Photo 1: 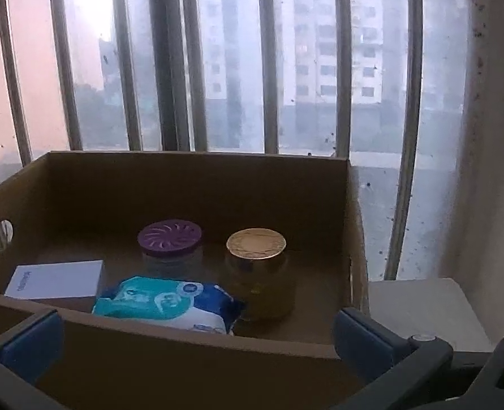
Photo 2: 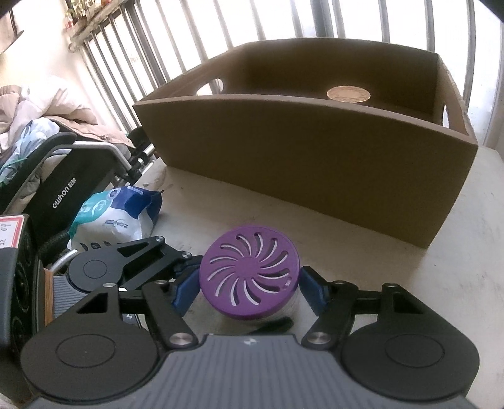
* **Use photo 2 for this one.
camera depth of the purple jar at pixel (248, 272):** 11.9cm
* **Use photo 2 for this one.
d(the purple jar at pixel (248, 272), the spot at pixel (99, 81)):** 157.0cm
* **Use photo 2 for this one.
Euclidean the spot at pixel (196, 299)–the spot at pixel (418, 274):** 20.1cm
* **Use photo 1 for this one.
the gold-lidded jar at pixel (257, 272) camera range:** 37.3cm
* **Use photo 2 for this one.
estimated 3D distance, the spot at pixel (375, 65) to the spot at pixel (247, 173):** 29.4cm
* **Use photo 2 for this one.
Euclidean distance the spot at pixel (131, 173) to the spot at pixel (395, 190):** 60.5cm
